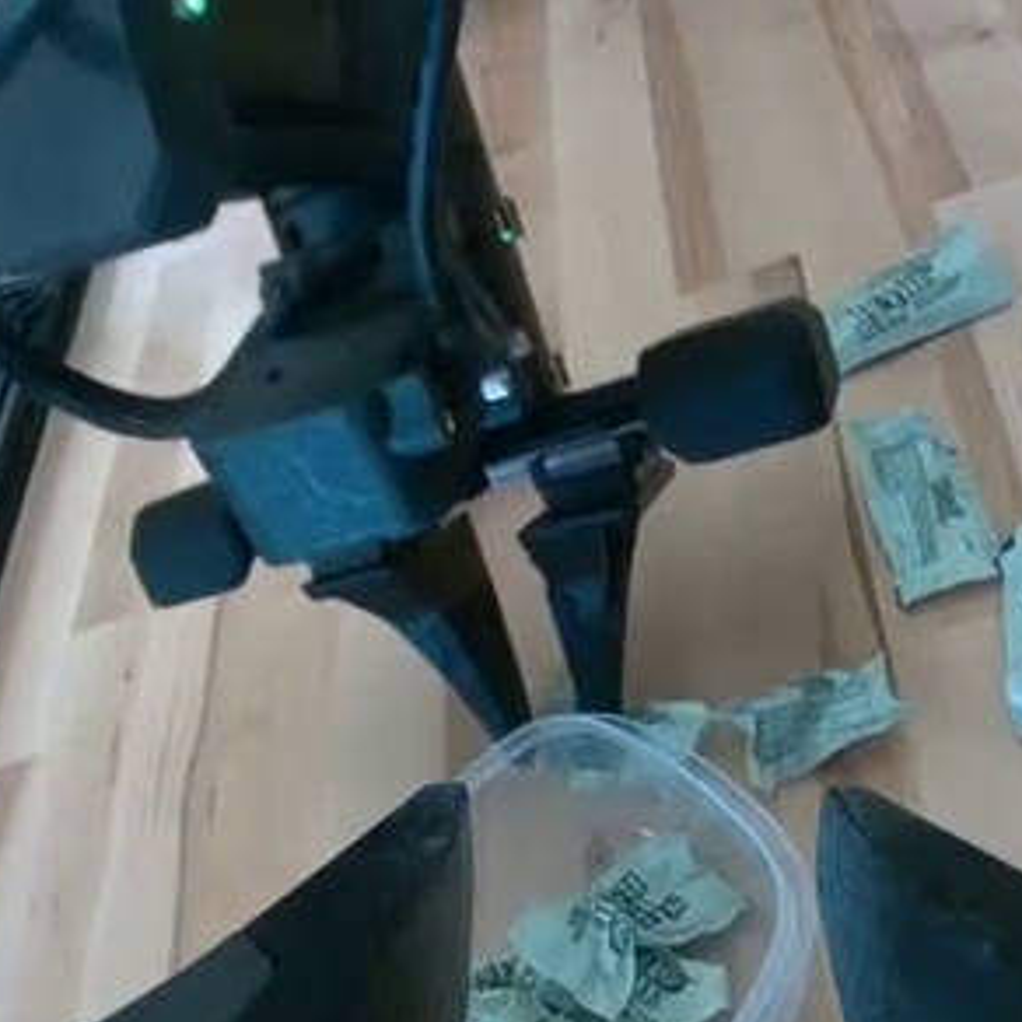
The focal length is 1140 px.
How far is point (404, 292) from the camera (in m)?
0.249
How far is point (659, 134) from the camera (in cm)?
44.2
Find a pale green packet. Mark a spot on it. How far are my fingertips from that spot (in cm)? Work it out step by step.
Where the fingertips would meet: at (650, 836), depth ≈ 11.0 cm
Pale green packet: at (922, 491), depth ≈ 30.4 cm
Forward = object depth - fingertip depth = 30.4 - 11.0 = 19.4 cm
Right of the fingertips ≈ 9.1 cm
Down from the fingertips ≈ -5.8 cm
Straight-line distance = √(forward² + right² + down²) = √(19.4² + 9.1² + (-5.8)²) = 22.2 cm
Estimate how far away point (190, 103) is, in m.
0.193
